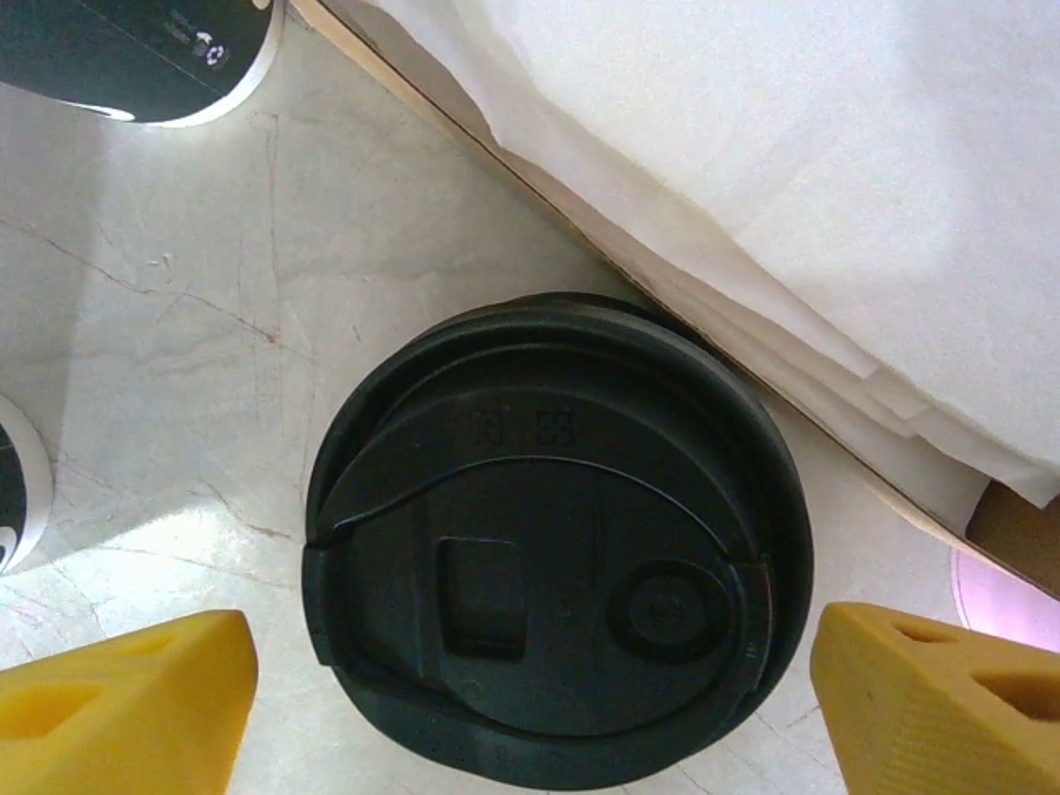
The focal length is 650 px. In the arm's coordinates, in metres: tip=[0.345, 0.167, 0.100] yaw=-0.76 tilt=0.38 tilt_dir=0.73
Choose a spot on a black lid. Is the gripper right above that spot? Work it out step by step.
Black lid: at (557, 567)
Spot straight below the gripper: (530, 619)
Offset right in the image: about 0.004 m
Offset up in the image: about 0.008 m
Image right, in the arm's axes = (cos(yaw), sin(yaw)) = (cos(-0.76), sin(-0.76)) = (0.725, -0.689)
Image up, in the arm's axes = (-sin(yaw), cos(yaw)) = (0.689, 0.725)
Move = offset right * image right + offset up * image up = 0.004 * (0.725, -0.689) + 0.008 * (0.689, 0.725) = (0.008, 0.003) m
Goal = tip + move = (0.345, 0.167) + (0.008, 0.003) = (0.353, 0.170) m
Length of the move = sqrt(0.008^2 + 0.003^2) = 0.009 m
Lined up (within 0.02 m)? 0.009 < 0.02, so yes
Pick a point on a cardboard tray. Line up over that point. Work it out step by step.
Cardboard tray: at (1011, 534)
Spot straight below the gripper: (530, 619)
Offset right in the image: about 0.105 m
Offset up in the image: about 0.001 m
Image right, in the arm's axes = (cos(yaw), sin(yaw)) = (cos(-0.76), sin(-0.76)) = (0.725, -0.689)
Image up, in the arm's axes = (-sin(yaw), cos(yaw)) = (0.689, 0.725)
Move = offset right * image right + offset up * image up = 0.105 * (0.725, -0.689) + 0.001 * (0.689, 0.725) = (0.077, -0.072) m
Goal = tip + move = (0.345, 0.167) + (0.077, -0.072) = (0.422, 0.095) m
Length of the move = sqrt(0.077^2 + (-0.072)^2) = 0.105 m
Lined up to begin with (within 0.02 m)? 0.105 >= 0.02, so no
